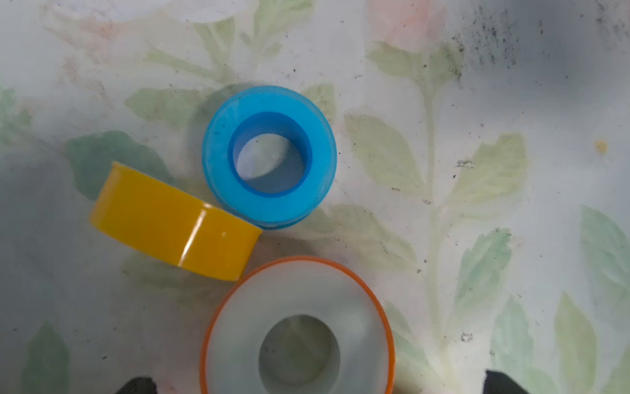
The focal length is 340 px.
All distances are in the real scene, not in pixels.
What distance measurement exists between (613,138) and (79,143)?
0.894 ft

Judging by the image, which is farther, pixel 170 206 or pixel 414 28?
pixel 414 28

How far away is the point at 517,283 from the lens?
0.552 feet

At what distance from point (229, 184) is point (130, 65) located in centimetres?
7.7

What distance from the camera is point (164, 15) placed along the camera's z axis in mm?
161

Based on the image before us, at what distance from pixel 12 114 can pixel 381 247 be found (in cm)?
17.3

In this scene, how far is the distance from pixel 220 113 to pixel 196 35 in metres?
0.052

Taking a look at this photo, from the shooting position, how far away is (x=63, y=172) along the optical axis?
5.78 inches

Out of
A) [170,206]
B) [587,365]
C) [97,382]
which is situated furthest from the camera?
[587,365]

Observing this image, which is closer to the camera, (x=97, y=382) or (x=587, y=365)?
(x=97, y=382)

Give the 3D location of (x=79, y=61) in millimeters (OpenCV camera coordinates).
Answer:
(-108, -58, 153)

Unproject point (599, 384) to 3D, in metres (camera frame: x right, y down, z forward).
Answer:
(0.140, 0.086, 0.167)

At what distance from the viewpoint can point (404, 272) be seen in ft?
0.529

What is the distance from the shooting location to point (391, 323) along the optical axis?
0.158 metres

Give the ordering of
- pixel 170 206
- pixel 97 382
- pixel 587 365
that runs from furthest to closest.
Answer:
pixel 587 365, pixel 97 382, pixel 170 206

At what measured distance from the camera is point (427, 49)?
0.178 metres

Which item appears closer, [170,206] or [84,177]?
[170,206]

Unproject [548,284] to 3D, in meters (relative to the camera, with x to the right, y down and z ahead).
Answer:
(0.118, 0.041, 0.170)

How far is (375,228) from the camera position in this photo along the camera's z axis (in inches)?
6.38

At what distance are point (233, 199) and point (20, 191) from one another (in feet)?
0.305

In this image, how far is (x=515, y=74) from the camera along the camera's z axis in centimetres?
18.3

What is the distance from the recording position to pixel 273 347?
149 millimetres

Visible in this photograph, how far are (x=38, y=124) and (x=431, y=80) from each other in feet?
0.611
